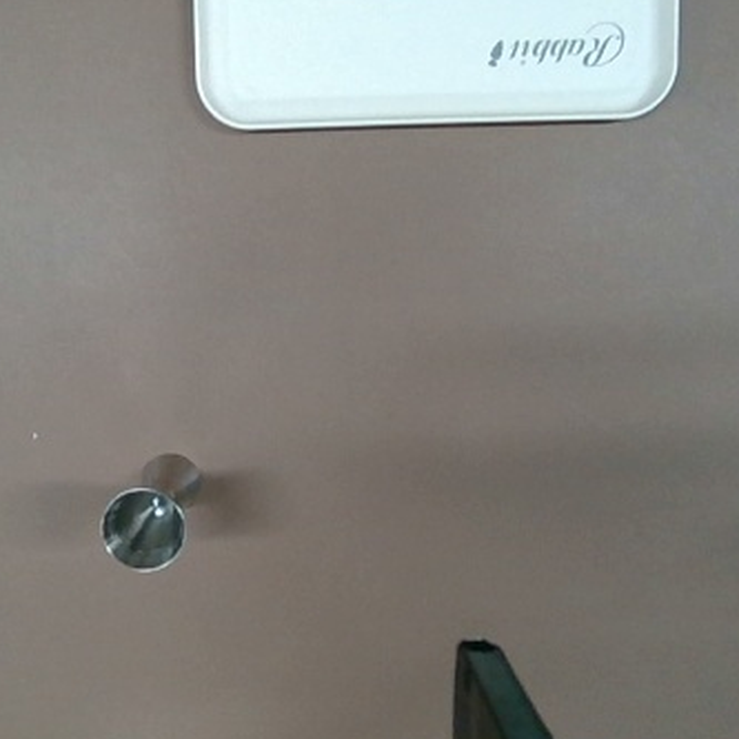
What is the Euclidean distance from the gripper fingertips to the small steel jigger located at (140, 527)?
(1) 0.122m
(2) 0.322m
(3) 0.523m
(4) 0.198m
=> 2
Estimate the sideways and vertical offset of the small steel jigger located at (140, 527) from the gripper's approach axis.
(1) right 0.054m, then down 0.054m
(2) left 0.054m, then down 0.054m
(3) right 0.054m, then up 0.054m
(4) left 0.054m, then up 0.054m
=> 2
